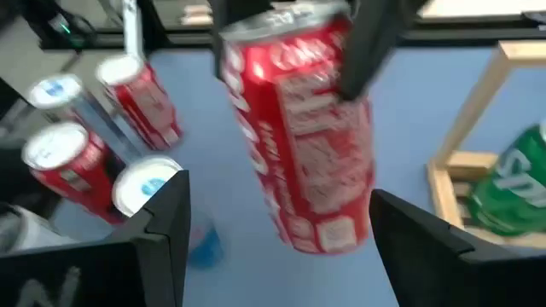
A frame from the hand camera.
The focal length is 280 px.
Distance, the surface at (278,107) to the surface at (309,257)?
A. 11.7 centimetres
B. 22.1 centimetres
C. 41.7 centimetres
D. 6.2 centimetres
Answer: B.
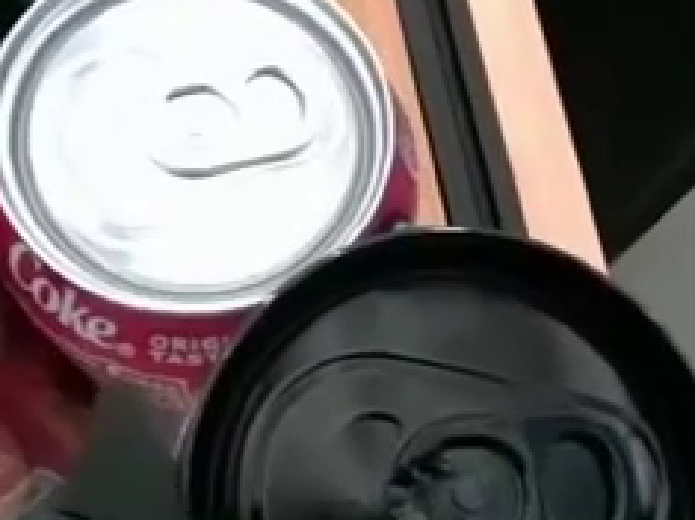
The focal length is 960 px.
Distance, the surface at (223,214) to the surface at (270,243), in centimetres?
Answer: 0.7 centimetres
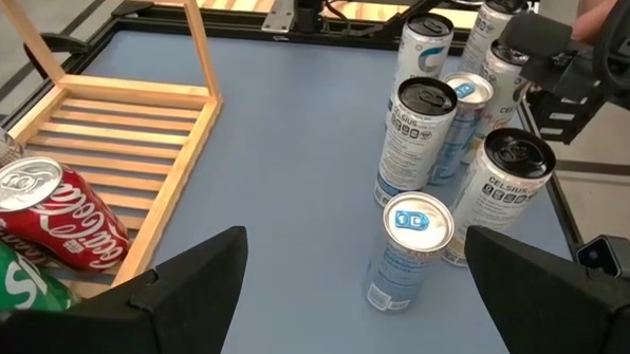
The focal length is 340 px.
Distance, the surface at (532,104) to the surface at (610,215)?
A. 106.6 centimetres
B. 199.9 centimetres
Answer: A.
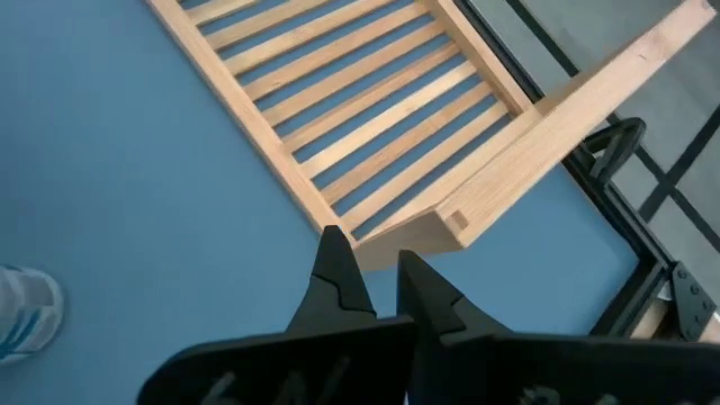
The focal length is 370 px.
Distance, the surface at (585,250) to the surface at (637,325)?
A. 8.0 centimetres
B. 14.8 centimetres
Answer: A.
